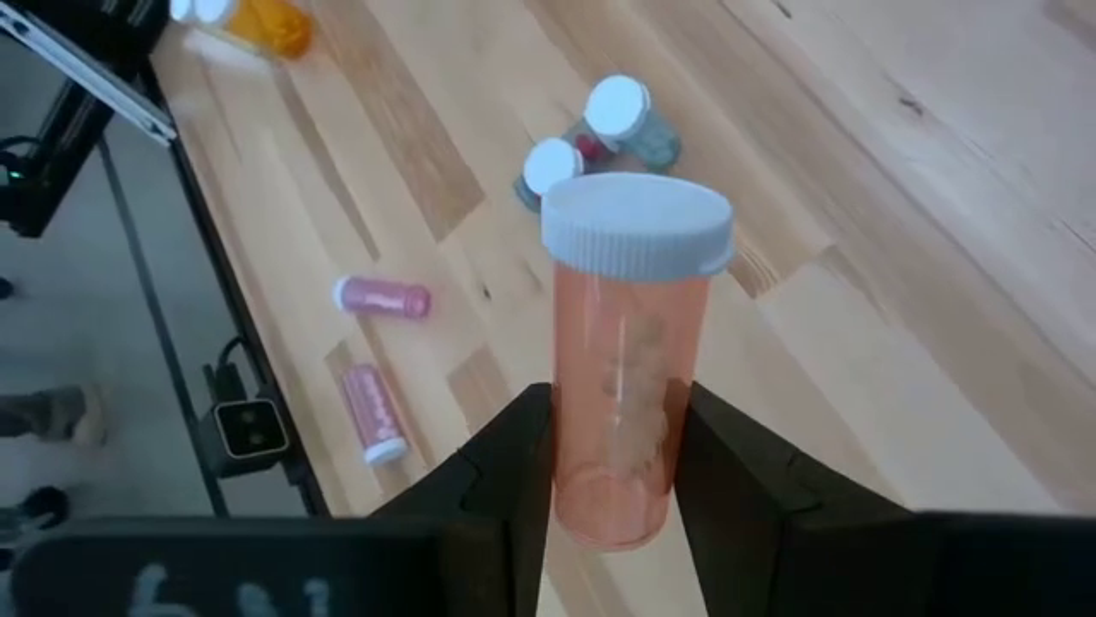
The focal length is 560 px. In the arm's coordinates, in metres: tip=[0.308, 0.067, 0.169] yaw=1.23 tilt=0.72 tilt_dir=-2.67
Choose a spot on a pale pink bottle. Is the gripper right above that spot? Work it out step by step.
Pale pink bottle: at (625, 371)
Spot straight below the gripper: (778, 388)
Gap right in the picture ≈ 0.016 m, ignoring height (the point only appears left of the landing spot because of the viewpoint)
Gap up in the picture ≈ 0.007 m
Picture right, in the arm's axes = (cos(yaw), sin(yaw)) = (cos(1.23), sin(1.23)) = (0.334, 0.942)
Picture up, in the arm's axes = (-sin(yaw), cos(yaw)) = (-0.942, 0.334)
Move = gap right × picture right + gap up × picture up = 0.016 × (0.334, 0.942) + 0.007 × (-0.942, 0.334) = (-0.001, 0.017) m
New position = tip + move = (0.308, 0.067) + (-0.001, 0.017) = (0.307, 0.084) m
Distance to move = √((-0.001)² + 0.017²) = 0.017 m
Lined up (within 0.02 m)? 0.017 < 0.02, so yes
